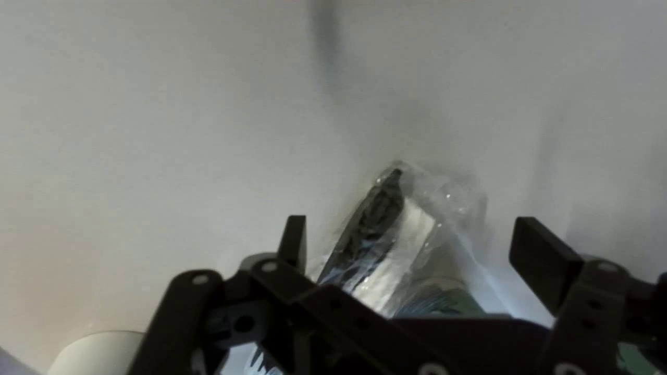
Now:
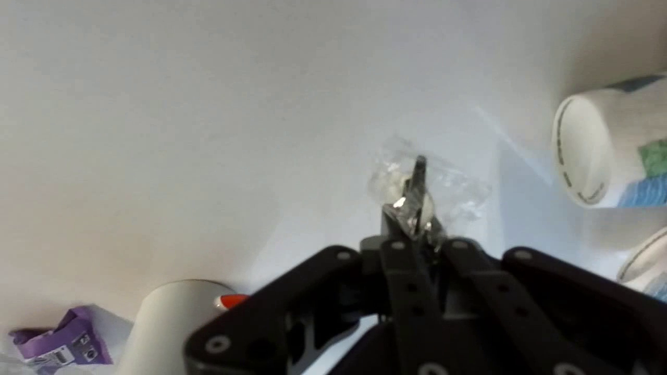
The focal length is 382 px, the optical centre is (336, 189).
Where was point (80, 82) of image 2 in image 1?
[84, 85]
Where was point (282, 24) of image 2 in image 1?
[329, 82]
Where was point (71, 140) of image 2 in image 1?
[47, 146]
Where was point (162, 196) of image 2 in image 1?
[135, 230]
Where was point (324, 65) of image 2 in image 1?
[357, 131]
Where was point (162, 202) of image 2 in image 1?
[132, 237]
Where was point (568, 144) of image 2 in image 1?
hidden
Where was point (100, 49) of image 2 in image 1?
[122, 57]
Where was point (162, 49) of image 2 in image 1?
[194, 74]
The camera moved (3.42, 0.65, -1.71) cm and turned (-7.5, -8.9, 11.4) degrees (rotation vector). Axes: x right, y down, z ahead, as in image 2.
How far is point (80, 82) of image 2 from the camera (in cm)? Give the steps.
Same point in image 1: (84, 85)
Lens distortion: small
Without the rotation = (84, 85) rotated by (7.5, 8.9, -11.4) degrees = (136, 86)
Shift in x = 136 - 80 = 56 px
Pixels from centre = 136 - 336 = -200 px
Depth = (focal length * move right - pixels from centre * move ahead) / shift = (382 * 3.42 - (-200) * (-1.71)) / 56 = (1306.44 - 342) / 56 = 964.44 / 56 = 17.2 cm
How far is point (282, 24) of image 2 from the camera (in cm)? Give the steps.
Same point in image 1: (329, 82)
Lens distortion: small
Without the rotation = (329, 82) rotated by (7.5, 8.9, -11.4) degrees = (362, 23)
Shift in x = 362 - 282 = 80 px
Pixels from centre = 362 - 336 = 26 px
Depth = (focal length * move right - pixels from centre * move ahead) / shift = (382 * 3.42 - 26 * (-1.71)) / 80 = (1306.44 - (-44.46)) / 80 = 1350.9 / 80 = 16.9 cm
